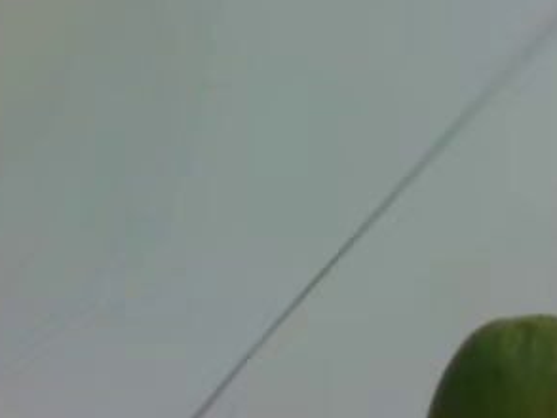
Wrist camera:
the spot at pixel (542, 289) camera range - 16.1 in
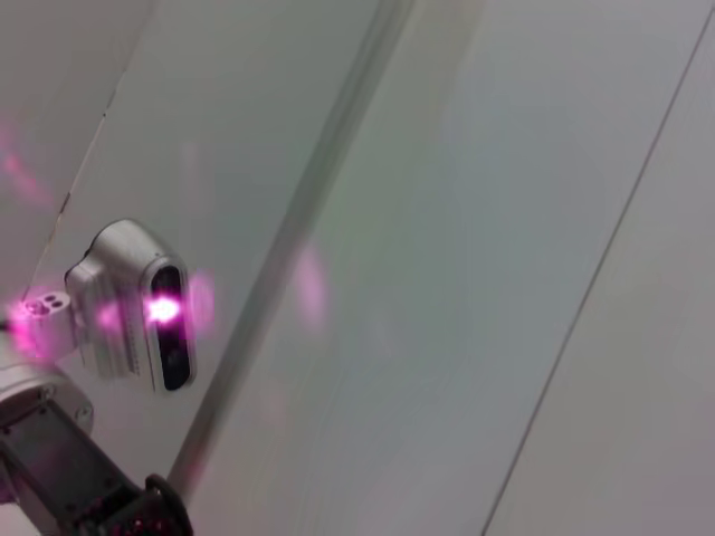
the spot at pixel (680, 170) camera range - 16.1 in
